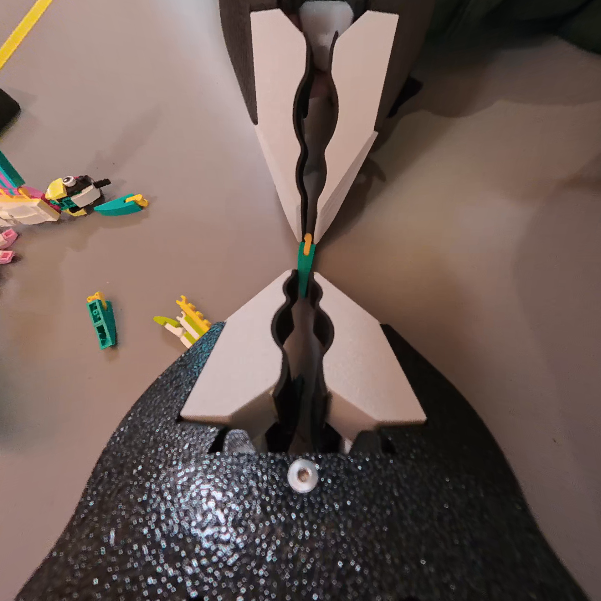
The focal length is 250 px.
depth of the spot at <478, 319> ... 0.13 m
the spot at <273, 335> z-depth ... 0.09 m
lens-to-spot at <598, 253> distance ... 0.13 m
